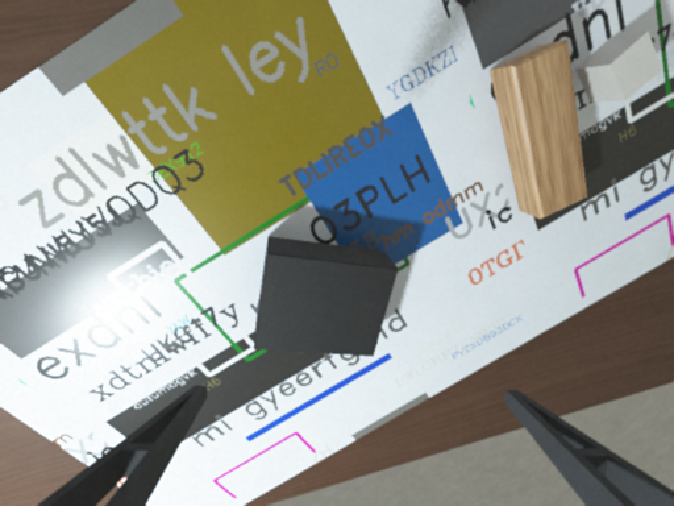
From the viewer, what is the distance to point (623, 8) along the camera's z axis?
7.96 inches

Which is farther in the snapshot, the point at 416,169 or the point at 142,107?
the point at 416,169

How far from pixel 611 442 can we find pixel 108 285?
2.59 meters

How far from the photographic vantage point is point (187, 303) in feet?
0.73

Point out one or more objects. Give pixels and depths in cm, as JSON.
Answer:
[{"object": "block", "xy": [541, 128], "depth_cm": 19.7}, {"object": "cube", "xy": [619, 67], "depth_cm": 19.0}, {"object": "box", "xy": [323, 298], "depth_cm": 20.6}]

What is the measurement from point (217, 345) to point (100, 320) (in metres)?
0.07

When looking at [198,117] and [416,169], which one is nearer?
[198,117]

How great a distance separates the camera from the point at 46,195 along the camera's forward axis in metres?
0.19

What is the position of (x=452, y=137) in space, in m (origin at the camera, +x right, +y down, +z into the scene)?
(0.069, -0.069, 0.213)

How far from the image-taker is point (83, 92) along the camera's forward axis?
0.17 meters

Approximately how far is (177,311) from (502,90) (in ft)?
0.77

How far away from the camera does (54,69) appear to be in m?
0.17

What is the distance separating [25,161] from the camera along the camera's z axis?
7.09 inches

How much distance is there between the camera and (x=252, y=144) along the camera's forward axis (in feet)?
0.64

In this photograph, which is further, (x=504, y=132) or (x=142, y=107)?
(x=504, y=132)

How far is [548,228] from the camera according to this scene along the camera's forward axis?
0.817 ft

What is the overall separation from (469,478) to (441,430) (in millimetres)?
1936

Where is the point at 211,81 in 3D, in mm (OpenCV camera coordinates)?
(-64, -88, 181)
